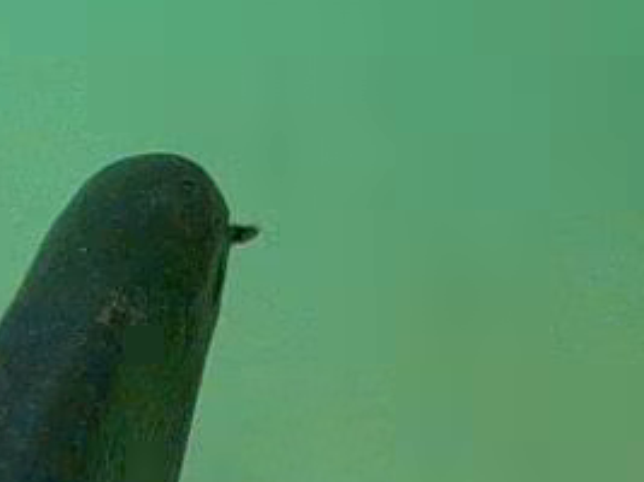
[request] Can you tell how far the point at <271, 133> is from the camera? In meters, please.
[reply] Approximately 0.199 metres
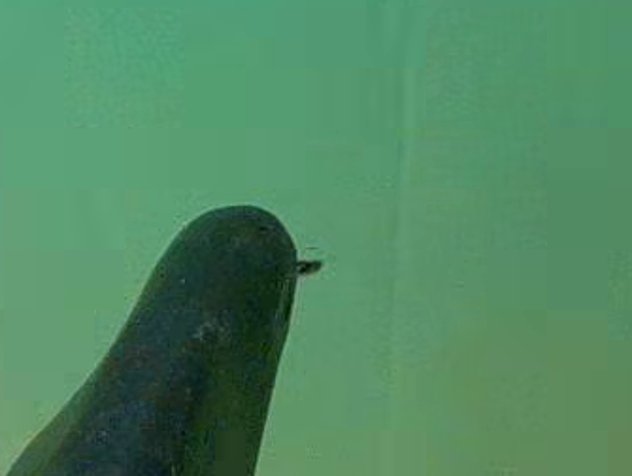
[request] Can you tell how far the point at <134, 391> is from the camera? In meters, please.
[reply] Approximately 0.066 metres
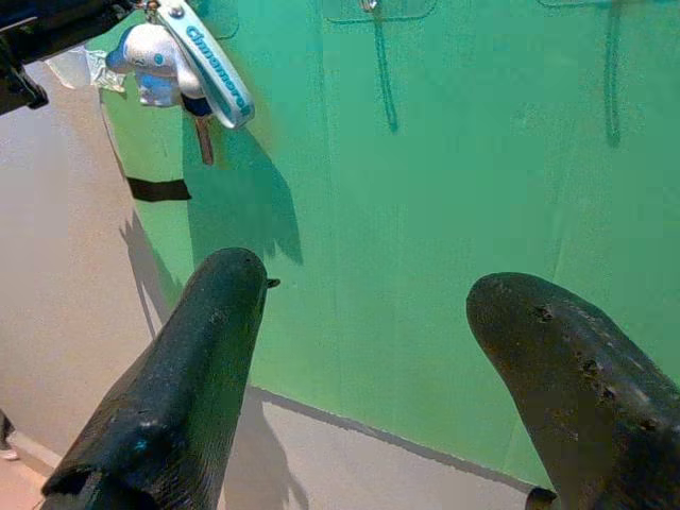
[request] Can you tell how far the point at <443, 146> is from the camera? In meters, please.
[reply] Approximately 0.215 metres
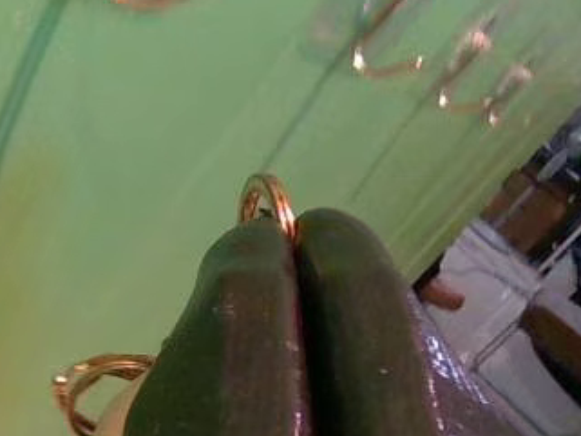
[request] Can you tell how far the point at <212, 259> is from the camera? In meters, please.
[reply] Approximately 0.091 metres
